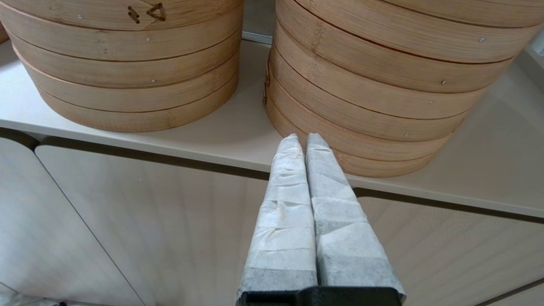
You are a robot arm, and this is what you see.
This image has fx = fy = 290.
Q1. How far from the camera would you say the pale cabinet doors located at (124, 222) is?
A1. 53.7 centimetres

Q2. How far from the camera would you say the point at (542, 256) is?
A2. 48.0 centimetres

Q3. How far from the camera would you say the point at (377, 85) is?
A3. 26.7 centimetres

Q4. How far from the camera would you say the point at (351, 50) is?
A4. 25.5 centimetres

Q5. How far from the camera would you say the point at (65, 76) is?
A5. 31.8 centimetres

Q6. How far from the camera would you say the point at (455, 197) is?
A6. 38.5 centimetres

